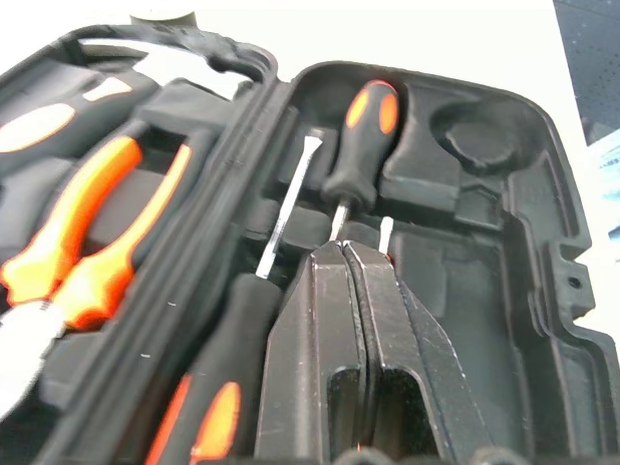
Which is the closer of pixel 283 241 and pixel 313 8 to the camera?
pixel 283 241

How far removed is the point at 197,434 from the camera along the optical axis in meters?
0.109

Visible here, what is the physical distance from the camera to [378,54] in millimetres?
283

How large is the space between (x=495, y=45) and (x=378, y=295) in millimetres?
316

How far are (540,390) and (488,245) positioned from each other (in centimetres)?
6.6

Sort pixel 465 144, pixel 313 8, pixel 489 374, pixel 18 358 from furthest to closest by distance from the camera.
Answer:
pixel 313 8
pixel 465 144
pixel 489 374
pixel 18 358

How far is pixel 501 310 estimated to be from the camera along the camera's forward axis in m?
0.158

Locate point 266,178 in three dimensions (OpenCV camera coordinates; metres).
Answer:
(-0.019, -0.024, 0.176)

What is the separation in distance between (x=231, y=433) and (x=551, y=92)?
0.294 meters

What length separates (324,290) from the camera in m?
0.071

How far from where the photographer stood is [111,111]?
0.195 m

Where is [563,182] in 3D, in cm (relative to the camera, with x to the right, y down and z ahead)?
(11.4, -2.2, 17.7)

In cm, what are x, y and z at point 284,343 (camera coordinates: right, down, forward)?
(-0.4, 1.8, 6.3)

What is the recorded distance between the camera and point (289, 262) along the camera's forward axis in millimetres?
155

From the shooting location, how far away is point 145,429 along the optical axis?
113 millimetres

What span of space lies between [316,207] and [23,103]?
159mm

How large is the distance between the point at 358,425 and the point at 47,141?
184 millimetres

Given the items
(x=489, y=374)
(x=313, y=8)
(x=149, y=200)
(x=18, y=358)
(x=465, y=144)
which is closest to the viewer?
(x=18, y=358)

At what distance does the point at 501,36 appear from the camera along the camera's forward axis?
318 mm

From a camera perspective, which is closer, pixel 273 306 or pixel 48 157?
pixel 273 306

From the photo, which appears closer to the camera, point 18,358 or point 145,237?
point 18,358

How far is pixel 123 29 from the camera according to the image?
24.0cm

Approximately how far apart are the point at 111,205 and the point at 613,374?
0.631 feet
